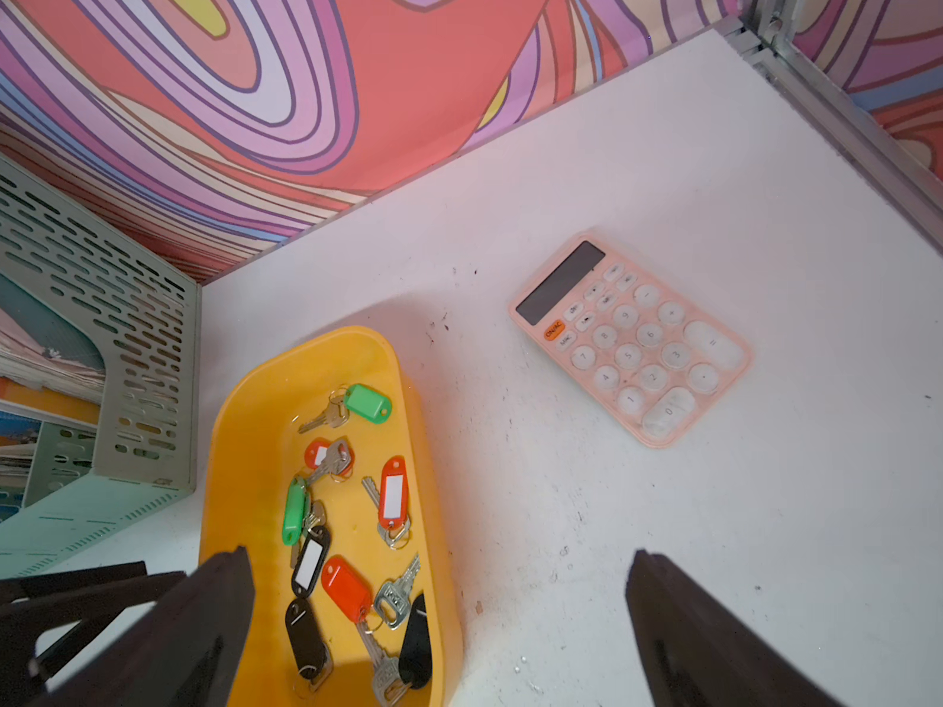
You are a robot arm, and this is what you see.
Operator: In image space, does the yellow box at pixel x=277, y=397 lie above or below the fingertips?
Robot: above
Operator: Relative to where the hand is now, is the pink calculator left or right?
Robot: right
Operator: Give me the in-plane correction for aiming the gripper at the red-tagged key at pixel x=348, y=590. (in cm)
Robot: left by 7.2; down by 18.6
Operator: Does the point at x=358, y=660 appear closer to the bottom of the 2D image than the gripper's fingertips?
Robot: yes
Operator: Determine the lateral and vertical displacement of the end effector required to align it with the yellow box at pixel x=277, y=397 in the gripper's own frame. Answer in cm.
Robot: left by 15.4; down by 10.7
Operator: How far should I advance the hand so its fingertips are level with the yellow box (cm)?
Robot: 24.0
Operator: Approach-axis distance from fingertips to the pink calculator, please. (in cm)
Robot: 17.6
